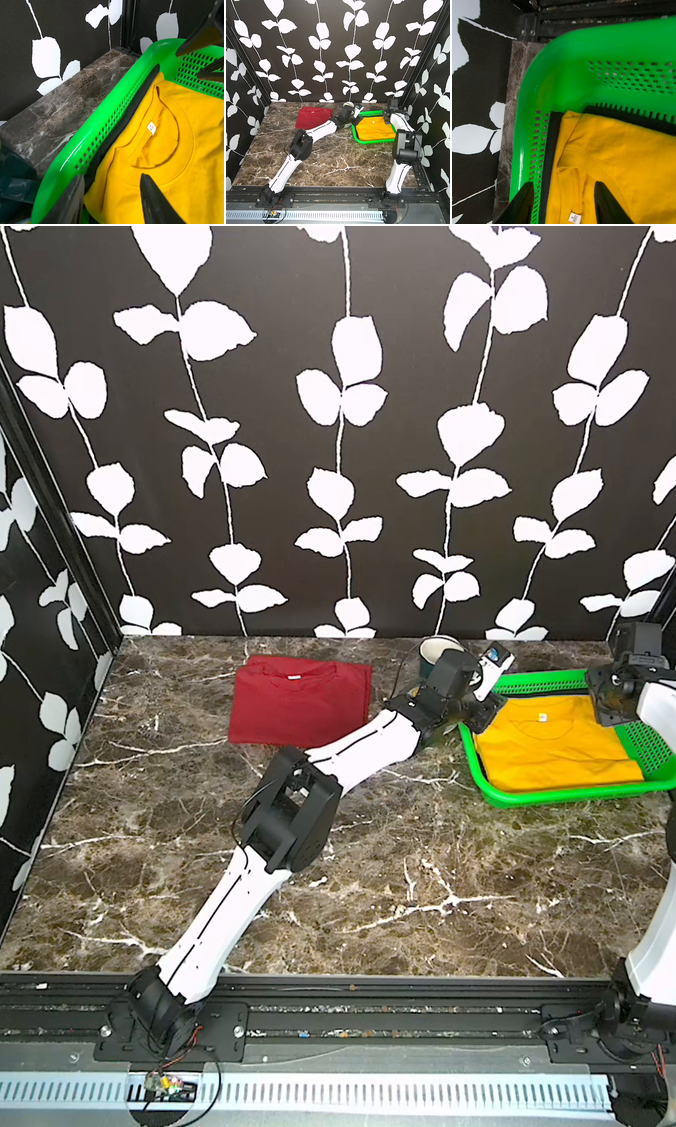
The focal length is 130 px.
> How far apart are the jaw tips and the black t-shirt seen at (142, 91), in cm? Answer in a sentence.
The straight-line distance between the gripper tips and the black t-shirt seen at (142, 91) is 15.1 cm.
